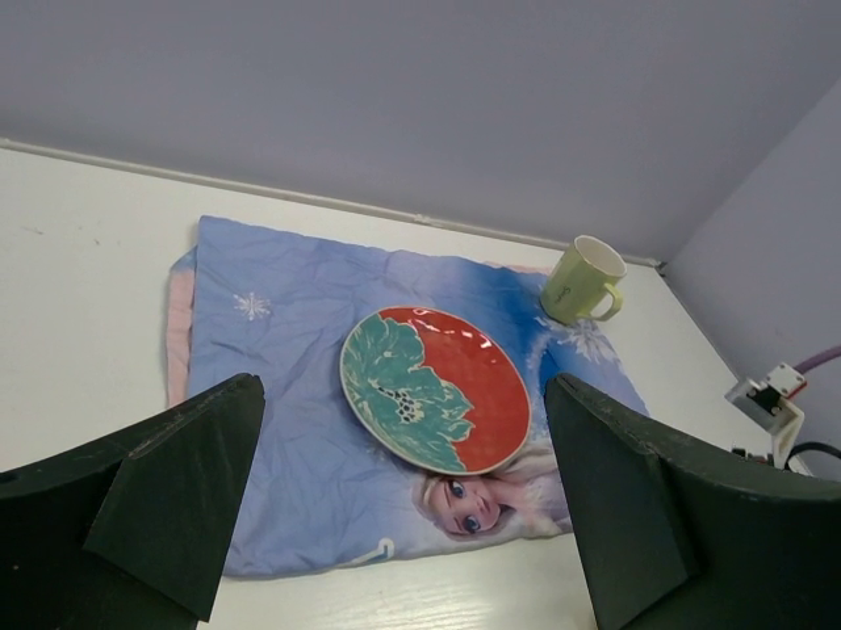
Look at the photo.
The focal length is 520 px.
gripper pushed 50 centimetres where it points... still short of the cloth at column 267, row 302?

nope

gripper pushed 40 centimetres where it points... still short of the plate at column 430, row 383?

nope

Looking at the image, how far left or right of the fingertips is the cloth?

left 16.1 centimetres

